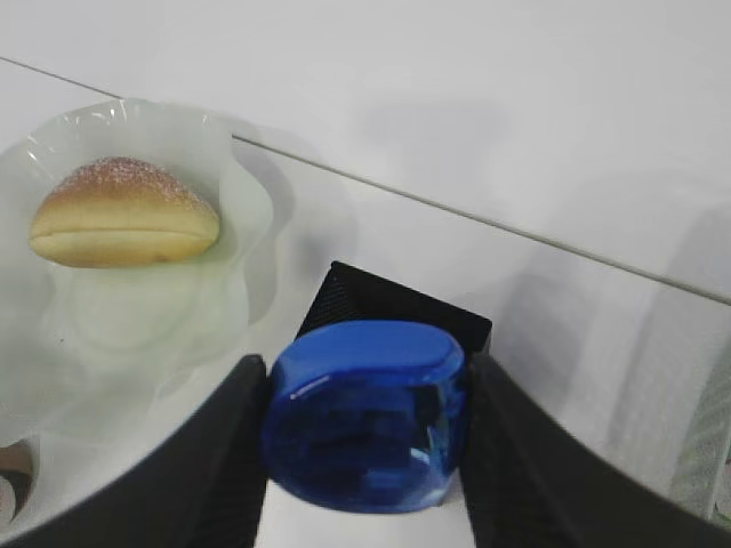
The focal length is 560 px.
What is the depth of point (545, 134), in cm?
37.0
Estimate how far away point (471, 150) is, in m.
0.37
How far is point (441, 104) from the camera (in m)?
0.39
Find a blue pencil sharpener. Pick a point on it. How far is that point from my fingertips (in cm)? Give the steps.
Where the fingertips would meet: pixel (362, 369), depth ≈ 12.1 cm
Blue pencil sharpener: pixel (367, 421), depth ≈ 10.1 cm
Ahead = object depth − fingertip depth = 10.1 − 12.1 = -2.0 cm
Right of the fingertips ≈ 0.1 cm
Down from the fingertips ≈ 0.5 cm
Straight-line distance = √(ahead² + right² + down²) = √((-2.0)² + 0.1² + 0.5²) = 2.1 cm
